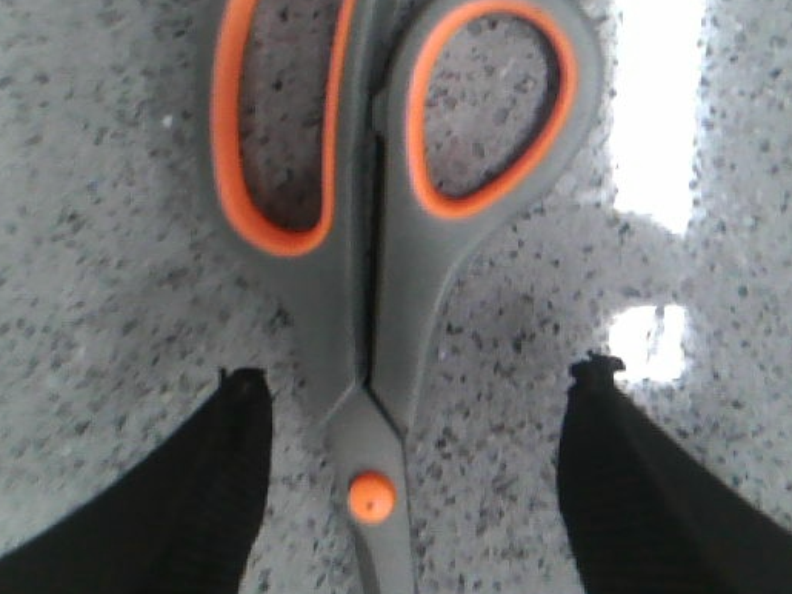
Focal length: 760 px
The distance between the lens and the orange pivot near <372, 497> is 16.2 centimeters.
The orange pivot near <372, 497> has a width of 1.0 centimeters.
